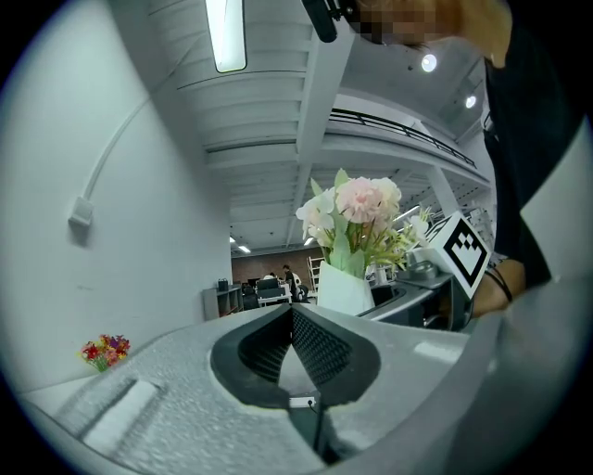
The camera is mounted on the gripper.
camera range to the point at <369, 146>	1.502 metres.
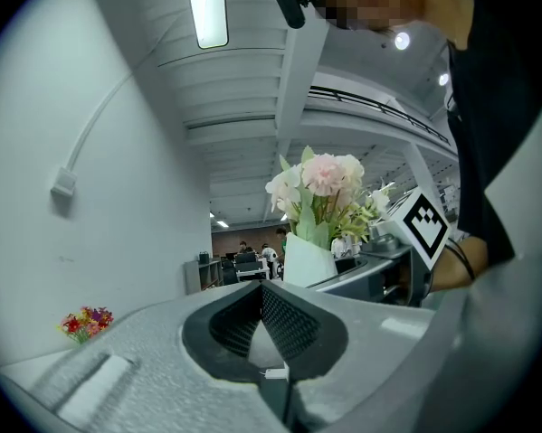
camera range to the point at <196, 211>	1.560 metres.
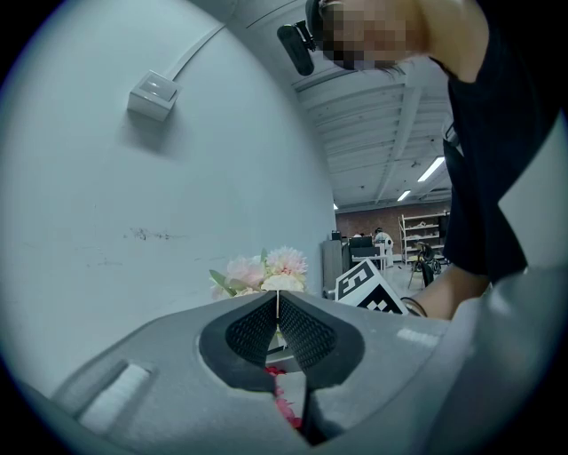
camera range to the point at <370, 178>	3.024 metres.
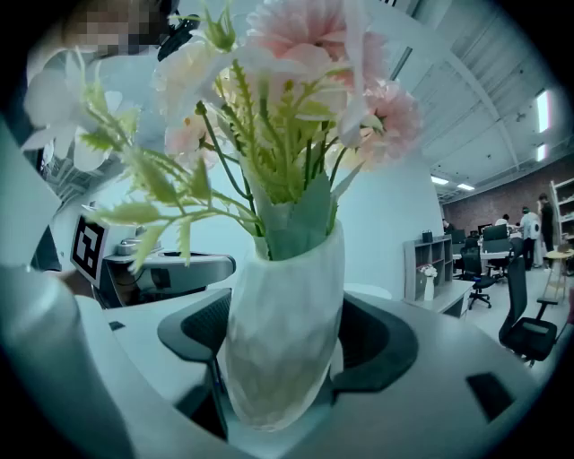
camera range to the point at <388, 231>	1.174 metres.
